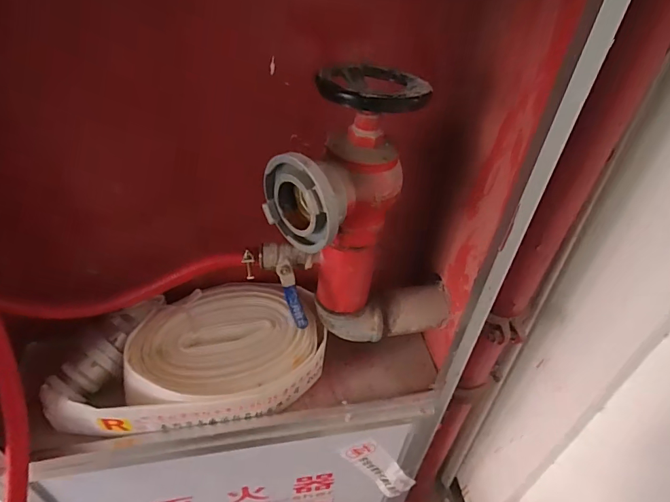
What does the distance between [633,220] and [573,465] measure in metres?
0.508

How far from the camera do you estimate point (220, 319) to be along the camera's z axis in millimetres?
655

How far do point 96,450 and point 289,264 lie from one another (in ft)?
1.305

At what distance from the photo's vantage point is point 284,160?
1.402ft

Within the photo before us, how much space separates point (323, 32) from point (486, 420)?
3.026 ft

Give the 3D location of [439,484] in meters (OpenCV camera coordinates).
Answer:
(0.322, 0.723, 1.279)

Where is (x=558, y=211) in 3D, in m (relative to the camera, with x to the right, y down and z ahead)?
(0.295, -0.052, 0.546)

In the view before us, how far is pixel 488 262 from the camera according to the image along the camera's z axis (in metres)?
0.497

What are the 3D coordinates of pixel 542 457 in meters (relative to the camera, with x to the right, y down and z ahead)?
(0.439, 0.437, 0.875)

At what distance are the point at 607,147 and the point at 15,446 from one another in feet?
2.721

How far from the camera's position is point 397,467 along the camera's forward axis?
82.1cm

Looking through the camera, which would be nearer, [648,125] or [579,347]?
[648,125]

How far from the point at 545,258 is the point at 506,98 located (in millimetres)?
254

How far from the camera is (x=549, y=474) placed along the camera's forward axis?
2.852 ft

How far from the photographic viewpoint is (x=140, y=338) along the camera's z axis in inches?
24.23

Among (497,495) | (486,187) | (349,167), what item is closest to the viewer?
(349,167)

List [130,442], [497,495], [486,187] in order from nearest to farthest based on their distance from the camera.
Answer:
[486,187]
[130,442]
[497,495]

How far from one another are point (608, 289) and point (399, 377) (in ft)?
1.185

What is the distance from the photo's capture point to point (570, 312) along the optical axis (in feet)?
2.370

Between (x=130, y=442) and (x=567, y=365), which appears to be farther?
(x=567, y=365)

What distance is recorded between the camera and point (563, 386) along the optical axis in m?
0.783

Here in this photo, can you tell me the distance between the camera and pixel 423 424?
721 millimetres

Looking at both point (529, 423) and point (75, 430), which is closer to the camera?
point (75, 430)
